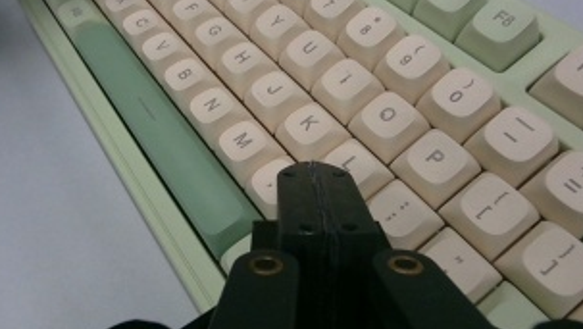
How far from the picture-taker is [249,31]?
0.160 m

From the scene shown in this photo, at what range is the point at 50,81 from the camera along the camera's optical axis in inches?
7.87

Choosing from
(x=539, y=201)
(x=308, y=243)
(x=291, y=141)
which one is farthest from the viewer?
(x=291, y=141)

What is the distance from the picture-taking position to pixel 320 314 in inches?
2.87

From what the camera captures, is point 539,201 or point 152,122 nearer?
point 539,201

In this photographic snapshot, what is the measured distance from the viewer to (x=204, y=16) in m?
0.163

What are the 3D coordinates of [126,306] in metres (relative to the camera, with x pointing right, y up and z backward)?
(-0.055, -0.047, -0.136)

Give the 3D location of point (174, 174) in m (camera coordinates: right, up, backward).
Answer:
(-0.036, -0.003, -0.127)

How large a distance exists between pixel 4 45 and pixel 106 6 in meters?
0.087

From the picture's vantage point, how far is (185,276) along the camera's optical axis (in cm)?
11.7

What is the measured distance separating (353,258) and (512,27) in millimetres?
100

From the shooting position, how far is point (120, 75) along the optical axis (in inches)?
6.09

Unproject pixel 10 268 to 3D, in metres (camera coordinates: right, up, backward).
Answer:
(-0.106, -0.039, -0.153)

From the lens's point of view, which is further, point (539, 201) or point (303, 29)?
point (303, 29)

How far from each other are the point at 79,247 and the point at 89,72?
69 mm

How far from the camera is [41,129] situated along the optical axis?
18.4cm

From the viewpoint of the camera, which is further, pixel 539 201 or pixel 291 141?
pixel 291 141

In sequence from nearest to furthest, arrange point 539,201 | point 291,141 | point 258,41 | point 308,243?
1. point 308,243
2. point 539,201
3. point 291,141
4. point 258,41

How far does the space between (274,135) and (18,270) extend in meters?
0.110

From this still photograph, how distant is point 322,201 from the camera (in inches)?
3.21

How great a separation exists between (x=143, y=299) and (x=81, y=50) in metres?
0.104

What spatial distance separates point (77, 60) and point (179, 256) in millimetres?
103

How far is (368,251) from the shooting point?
0.071 metres
